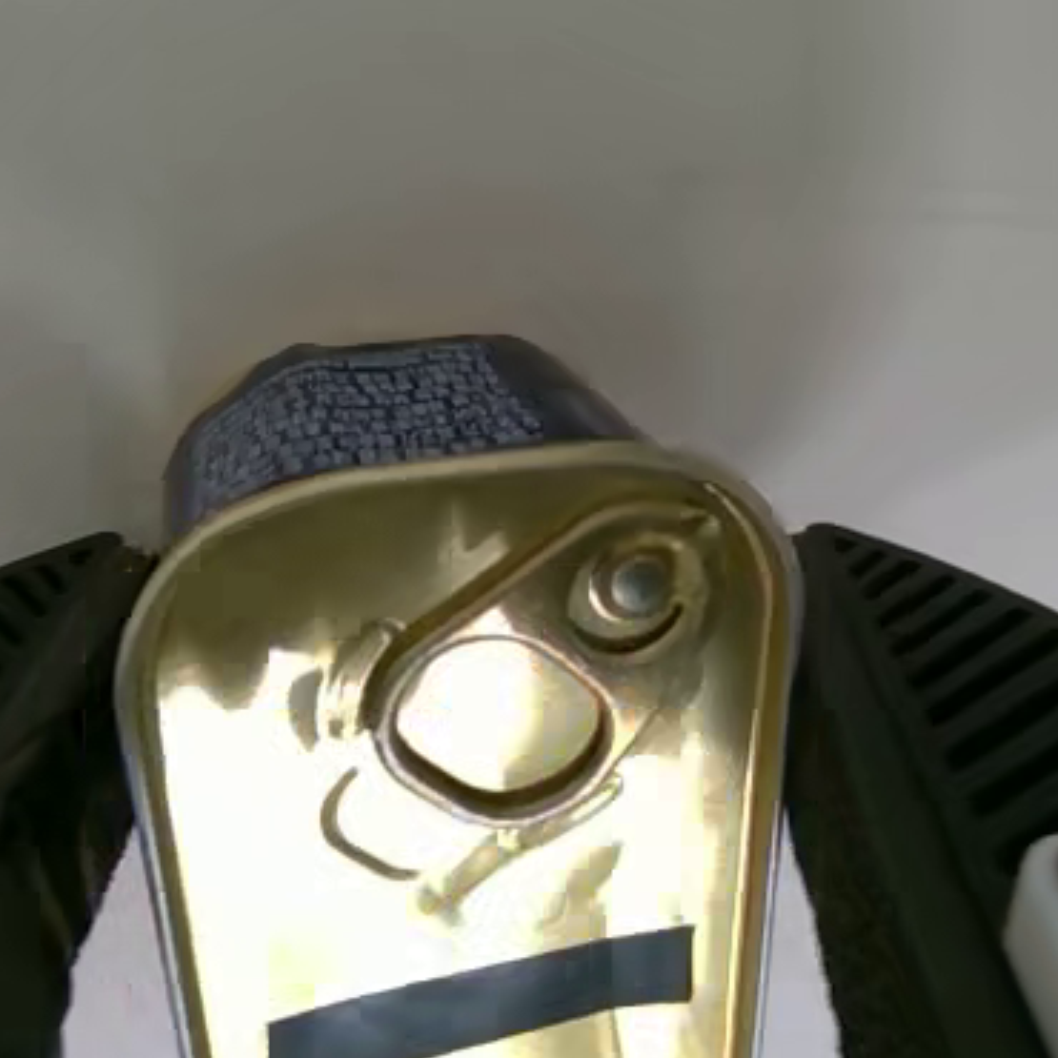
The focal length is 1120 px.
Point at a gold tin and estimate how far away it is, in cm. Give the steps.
Location: (487, 893)
Edge pixels: (138, 803), (773, 803)
Size in pixels = 773 - 138 = 635 px
Real size ≈ 5.5 cm
Depth = focal length * real size / size in pixels = 1120 * 5.5 / 635 = 9.7 cm
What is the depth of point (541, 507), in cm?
9.0
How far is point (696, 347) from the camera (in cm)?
13.0
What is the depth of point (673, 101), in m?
0.119
